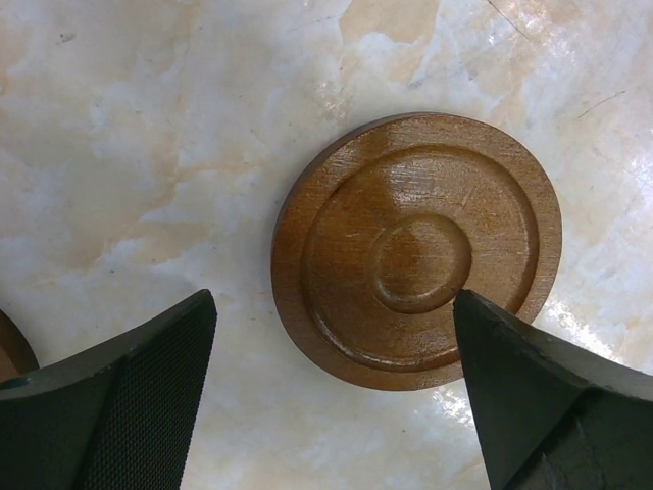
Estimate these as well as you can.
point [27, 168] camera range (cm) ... 14.3
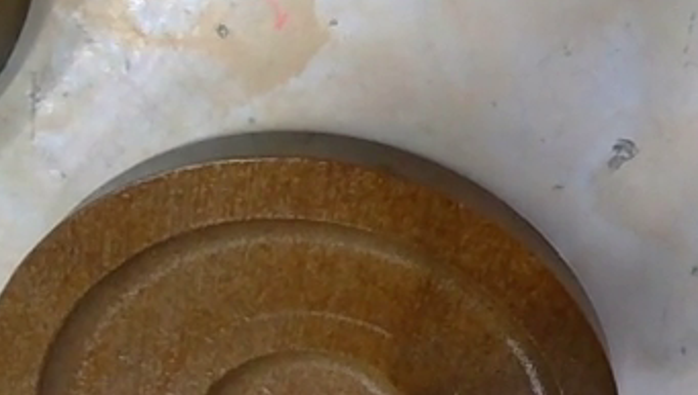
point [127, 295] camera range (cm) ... 15.1
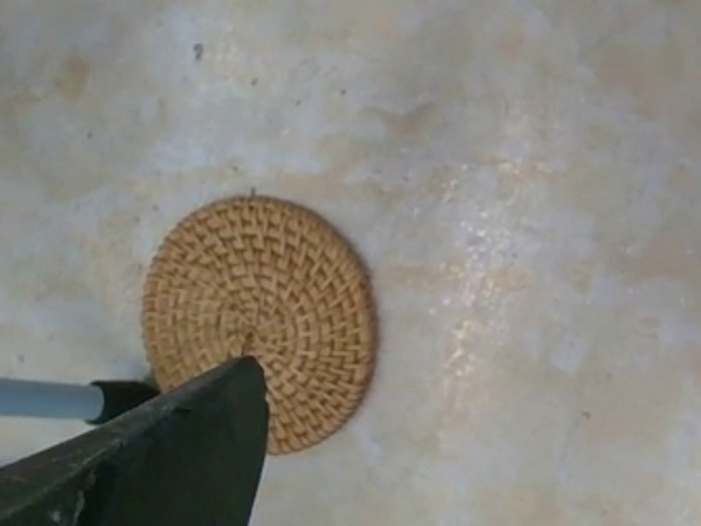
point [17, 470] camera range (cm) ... 10.7
